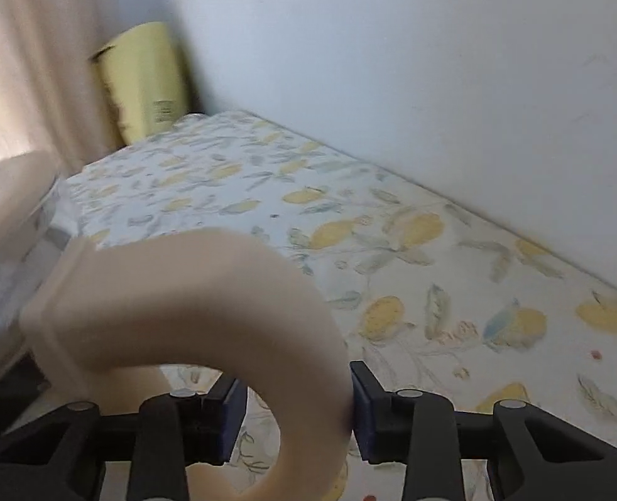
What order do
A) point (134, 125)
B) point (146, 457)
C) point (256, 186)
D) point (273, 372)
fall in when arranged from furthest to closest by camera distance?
point (134, 125) > point (256, 186) > point (273, 372) > point (146, 457)

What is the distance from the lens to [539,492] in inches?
2.20

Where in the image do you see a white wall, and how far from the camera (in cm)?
[490, 22], 27.7 cm

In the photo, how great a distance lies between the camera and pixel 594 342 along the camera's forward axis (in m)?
0.227

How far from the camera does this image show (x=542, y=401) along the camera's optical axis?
0.205 metres

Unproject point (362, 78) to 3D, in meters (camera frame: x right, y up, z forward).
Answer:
(0.055, 0.175, 0.452)

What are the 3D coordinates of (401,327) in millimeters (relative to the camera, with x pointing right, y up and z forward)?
(57, -47, 279)

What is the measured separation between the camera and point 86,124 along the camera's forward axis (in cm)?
111.6

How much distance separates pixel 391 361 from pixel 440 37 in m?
0.244

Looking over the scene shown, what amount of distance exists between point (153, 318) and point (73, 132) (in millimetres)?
1232

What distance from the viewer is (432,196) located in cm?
40.2

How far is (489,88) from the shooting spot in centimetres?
30.6

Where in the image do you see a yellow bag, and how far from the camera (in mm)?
(144, 85), 965 mm

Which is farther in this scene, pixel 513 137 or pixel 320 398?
pixel 513 137

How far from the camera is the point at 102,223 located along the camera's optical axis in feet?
1.707

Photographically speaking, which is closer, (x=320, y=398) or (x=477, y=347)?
(x=320, y=398)

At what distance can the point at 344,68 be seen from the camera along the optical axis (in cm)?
47.1

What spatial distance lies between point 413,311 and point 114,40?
40.85 inches

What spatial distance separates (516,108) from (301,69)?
1.094ft
